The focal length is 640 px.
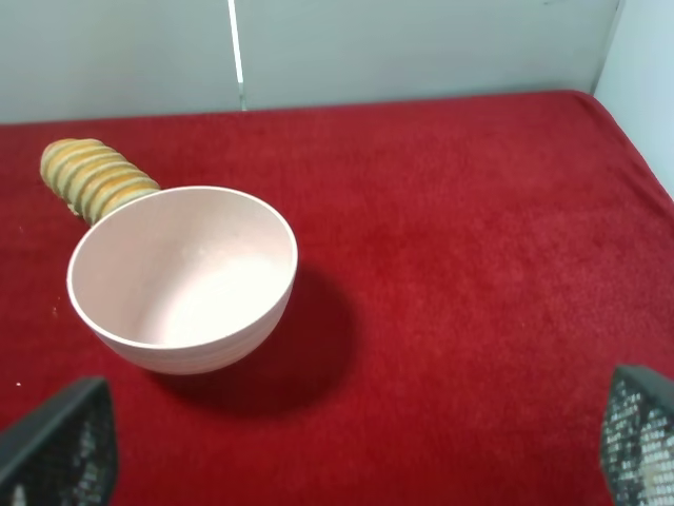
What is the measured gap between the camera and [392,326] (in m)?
0.48

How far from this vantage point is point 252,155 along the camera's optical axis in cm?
62.2

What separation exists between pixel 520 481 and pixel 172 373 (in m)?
0.23

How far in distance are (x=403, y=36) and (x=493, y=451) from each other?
438mm

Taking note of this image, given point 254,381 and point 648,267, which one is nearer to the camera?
point 254,381

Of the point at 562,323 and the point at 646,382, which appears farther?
the point at 562,323

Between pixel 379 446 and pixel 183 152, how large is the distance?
353 mm

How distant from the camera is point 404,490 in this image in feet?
1.29

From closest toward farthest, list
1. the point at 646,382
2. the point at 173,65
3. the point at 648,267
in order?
the point at 646,382
the point at 648,267
the point at 173,65

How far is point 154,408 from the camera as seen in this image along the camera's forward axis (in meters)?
0.43

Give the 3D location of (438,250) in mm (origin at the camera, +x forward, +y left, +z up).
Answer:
(538, -84, 3)

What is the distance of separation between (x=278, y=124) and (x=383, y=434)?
0.36 m

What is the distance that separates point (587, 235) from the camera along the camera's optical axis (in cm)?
55.6

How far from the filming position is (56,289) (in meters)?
0.50

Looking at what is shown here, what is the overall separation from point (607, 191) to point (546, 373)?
0.737 ft

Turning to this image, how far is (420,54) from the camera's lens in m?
0.69

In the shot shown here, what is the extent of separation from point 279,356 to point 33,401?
16.5cm

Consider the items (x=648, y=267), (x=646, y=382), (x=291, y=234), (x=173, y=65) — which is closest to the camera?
(x=646, y=382)

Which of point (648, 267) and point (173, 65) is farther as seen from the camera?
point (173, 65)

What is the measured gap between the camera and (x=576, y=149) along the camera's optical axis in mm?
641

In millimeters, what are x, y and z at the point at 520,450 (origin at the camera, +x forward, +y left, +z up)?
(414, -116, -126)

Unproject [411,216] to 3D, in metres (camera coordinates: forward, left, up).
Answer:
(0.566, -0.064, 0.033)

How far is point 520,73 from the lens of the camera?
0.72 meters
